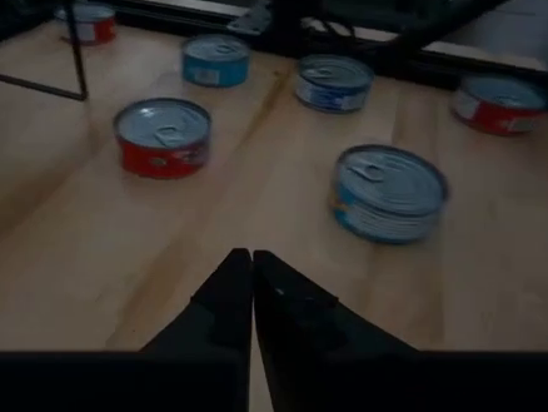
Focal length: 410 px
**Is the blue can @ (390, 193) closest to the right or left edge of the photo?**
right

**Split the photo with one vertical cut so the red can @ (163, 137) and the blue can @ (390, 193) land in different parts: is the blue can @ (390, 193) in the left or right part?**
right

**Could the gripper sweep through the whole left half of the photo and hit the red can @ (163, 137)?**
yes

